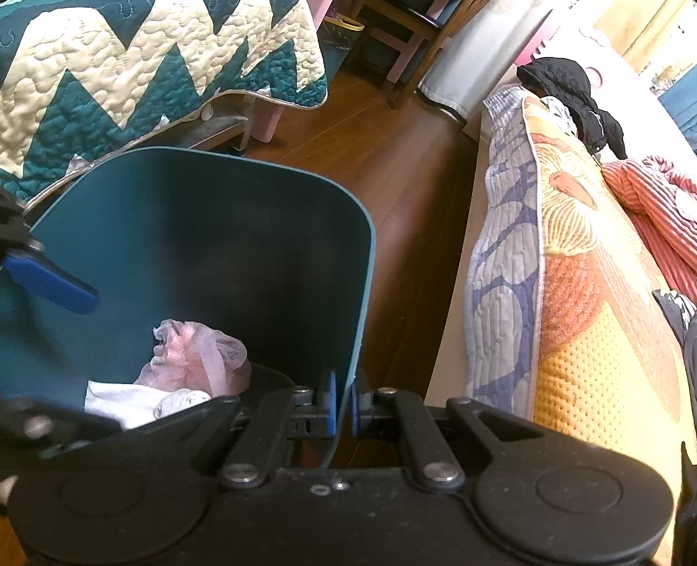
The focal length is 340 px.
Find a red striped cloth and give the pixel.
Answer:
(663, 213)

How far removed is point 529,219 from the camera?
0.323m

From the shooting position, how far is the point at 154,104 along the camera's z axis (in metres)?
0.319

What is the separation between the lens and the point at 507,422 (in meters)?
0.072

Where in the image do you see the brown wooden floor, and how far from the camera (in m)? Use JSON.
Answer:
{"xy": [349, 135], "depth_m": 0.948}

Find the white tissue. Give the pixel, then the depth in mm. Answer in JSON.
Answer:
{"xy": [135, 402], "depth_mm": 233}

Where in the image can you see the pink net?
(198, 354)

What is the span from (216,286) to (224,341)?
0.185ft

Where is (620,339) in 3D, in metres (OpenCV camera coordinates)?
(0.181, 0.035, 0.170)

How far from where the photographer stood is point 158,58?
0.269m

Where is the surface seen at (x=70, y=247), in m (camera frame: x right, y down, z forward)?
(-0.190, -0.027, 0.175)

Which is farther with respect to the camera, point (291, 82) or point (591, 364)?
point (291, 82)

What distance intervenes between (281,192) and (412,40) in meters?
1.638

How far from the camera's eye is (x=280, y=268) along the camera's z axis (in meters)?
0.246

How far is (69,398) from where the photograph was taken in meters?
0.177

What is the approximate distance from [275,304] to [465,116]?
1.675 metres

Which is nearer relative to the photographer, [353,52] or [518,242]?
[518,242]

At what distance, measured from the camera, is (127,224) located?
218 millimetres

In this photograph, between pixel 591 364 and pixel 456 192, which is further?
pixel 456 192

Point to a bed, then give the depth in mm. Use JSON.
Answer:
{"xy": [577, 267], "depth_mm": 227}

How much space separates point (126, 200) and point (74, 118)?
137 mm

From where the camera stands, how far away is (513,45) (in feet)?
3.853
